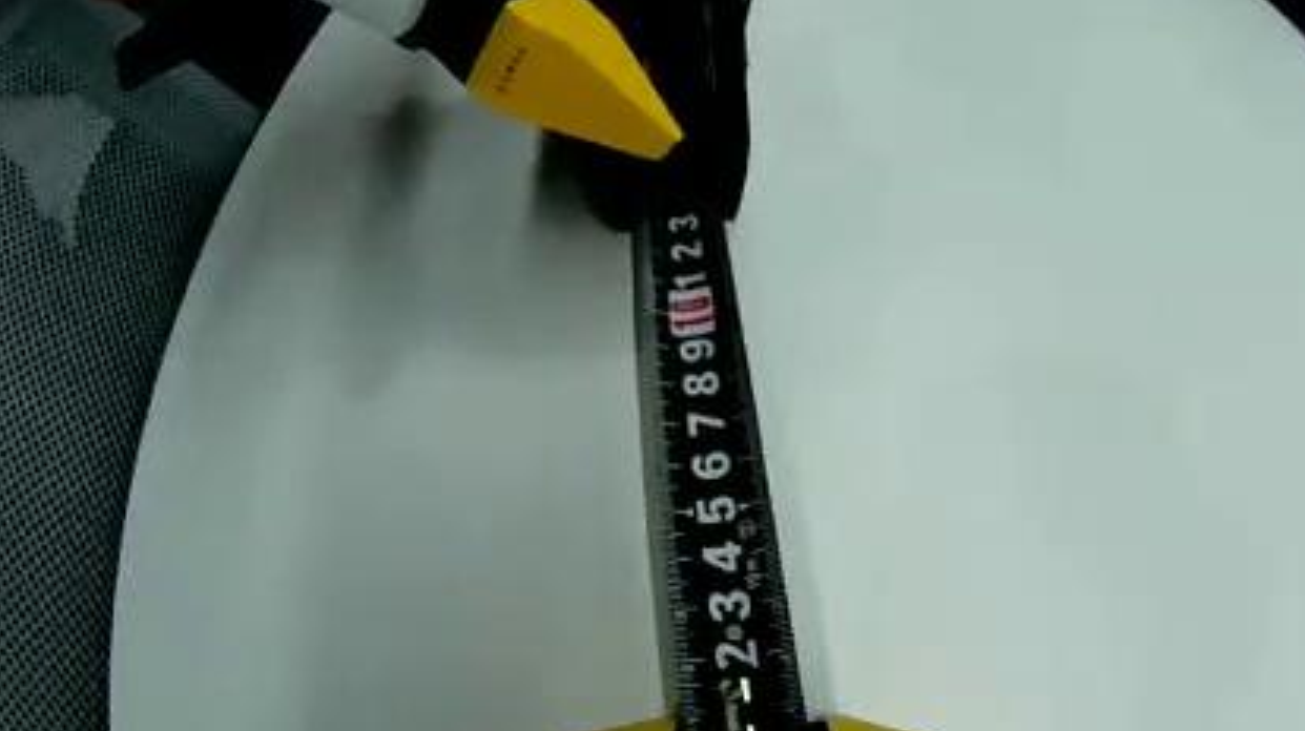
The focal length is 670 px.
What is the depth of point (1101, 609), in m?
0.14
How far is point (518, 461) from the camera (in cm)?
15.8
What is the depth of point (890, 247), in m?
0.18
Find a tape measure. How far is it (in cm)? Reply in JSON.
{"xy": [726, 625], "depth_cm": 11.5}
